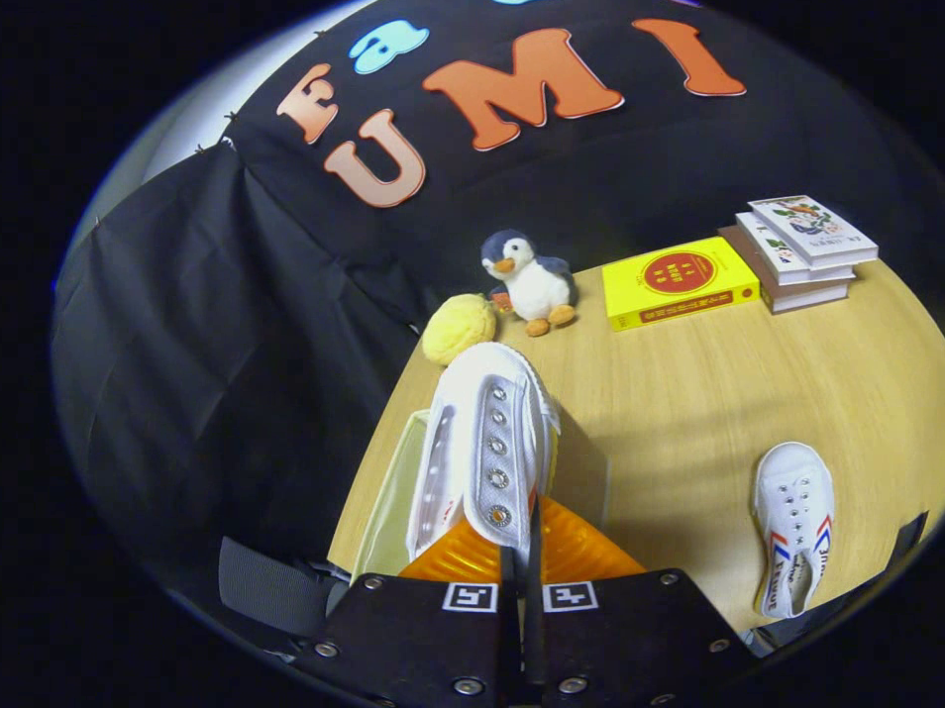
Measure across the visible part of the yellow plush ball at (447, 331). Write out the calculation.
Actual span ≈ 18.3 cm
Edge pixels: (419, 348), (493, 306)
Span in the image = √((493 − 419)² + (348 − 306)²) = 85 px
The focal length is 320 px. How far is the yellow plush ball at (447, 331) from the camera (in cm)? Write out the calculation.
Distance = focal length × actual span ÷ span in the image = 320 × 18.3 ÷ 85 = 68.9 cm
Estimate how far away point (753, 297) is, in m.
0.423
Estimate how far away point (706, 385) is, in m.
0.383
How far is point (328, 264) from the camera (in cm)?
96.5
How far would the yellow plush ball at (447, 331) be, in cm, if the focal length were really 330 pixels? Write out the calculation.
Distance = focal length × actual span ÷ span in the image = 330 × 18.3 ÷ 85 = 71.0 cm
